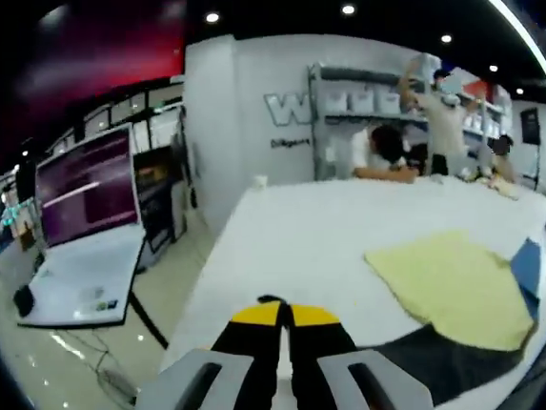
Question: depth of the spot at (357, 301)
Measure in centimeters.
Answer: 14.8 cm

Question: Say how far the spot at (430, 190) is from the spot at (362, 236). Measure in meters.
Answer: 0.343 m

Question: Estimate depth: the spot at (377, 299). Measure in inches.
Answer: 5.8 in

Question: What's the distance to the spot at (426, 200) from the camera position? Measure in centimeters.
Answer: 34.0 cm

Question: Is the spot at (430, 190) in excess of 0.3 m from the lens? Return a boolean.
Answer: True

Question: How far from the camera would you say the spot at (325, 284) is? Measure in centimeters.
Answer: 16.5 cm

